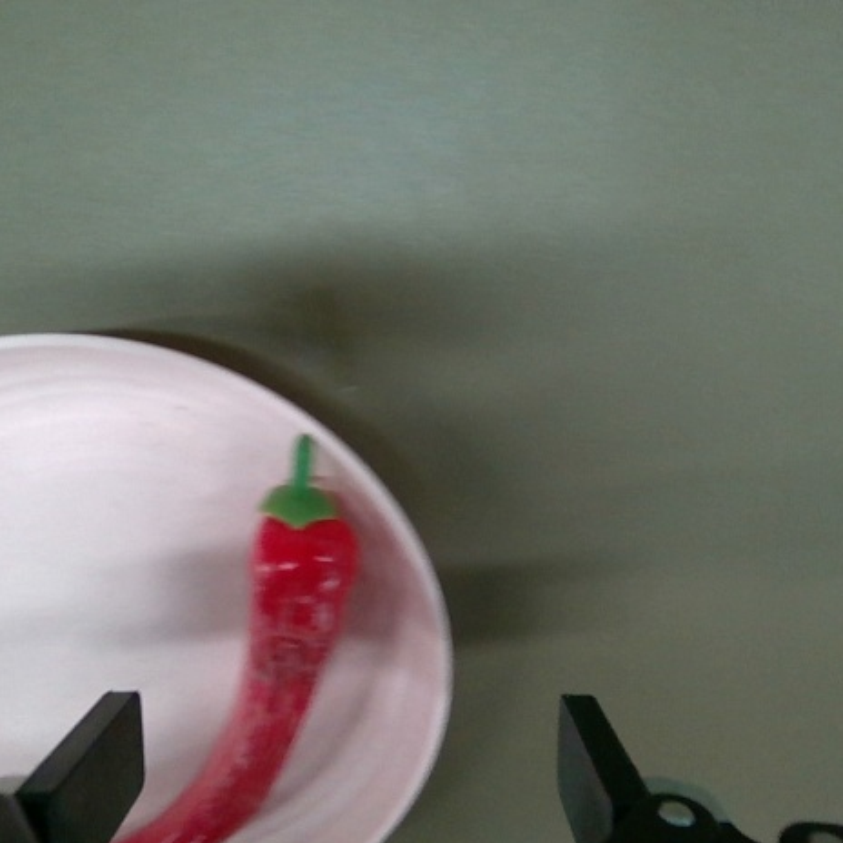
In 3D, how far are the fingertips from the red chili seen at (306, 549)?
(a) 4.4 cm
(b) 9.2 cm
a
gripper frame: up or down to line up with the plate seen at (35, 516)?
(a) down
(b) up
b
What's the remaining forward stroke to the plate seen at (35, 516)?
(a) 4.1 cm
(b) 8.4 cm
a
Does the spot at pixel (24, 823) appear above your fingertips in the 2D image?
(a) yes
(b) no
b
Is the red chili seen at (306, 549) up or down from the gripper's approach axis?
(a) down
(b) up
b
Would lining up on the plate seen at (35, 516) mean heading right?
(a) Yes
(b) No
b
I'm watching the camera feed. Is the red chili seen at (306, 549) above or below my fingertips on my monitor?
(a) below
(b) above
b
